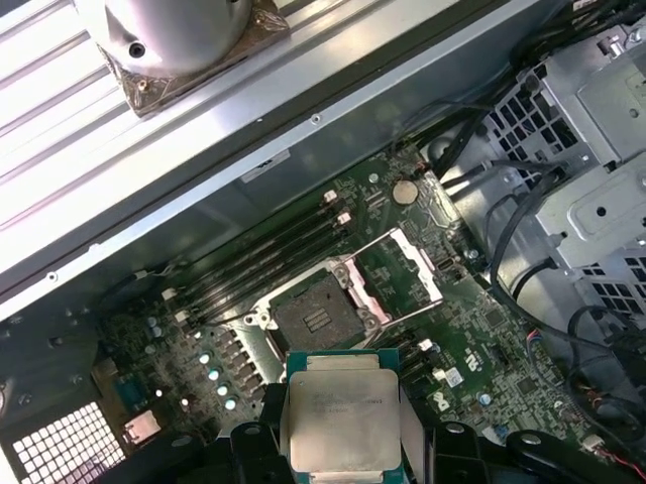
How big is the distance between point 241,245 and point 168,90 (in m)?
0.159

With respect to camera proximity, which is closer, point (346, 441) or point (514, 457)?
point (514, 457)

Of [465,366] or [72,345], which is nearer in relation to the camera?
[72,345]

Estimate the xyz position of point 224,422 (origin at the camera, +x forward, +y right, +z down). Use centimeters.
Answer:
(31.7, -7.6, 14.1)

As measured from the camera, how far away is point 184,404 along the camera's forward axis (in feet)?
1.024

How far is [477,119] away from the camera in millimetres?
332

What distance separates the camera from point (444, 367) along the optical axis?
1.039 feet

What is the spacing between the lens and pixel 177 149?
360 millimetres

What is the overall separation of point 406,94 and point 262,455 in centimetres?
20.4

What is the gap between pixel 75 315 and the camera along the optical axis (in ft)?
0.875

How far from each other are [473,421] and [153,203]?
0.284m

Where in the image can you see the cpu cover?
(410, 249)

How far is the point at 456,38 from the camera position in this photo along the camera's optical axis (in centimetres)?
18.2

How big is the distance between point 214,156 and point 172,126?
21.3cm

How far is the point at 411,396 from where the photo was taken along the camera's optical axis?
141 millimetres

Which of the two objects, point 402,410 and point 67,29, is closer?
point 402,410

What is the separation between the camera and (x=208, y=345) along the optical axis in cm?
32.2

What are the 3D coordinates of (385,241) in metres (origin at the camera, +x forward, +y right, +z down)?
(0.325, 0.052, -0.004)
